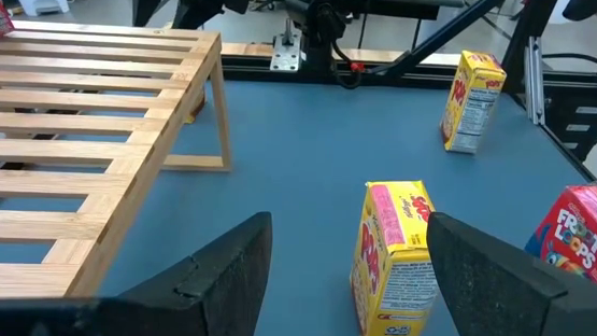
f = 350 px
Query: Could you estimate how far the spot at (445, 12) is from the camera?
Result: About 99.6 cm
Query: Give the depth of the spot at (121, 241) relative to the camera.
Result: About 17.1 cm
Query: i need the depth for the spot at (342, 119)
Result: About 54.8 cm
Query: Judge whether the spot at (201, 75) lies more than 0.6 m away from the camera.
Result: Nope
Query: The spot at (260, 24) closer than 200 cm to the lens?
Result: Nope
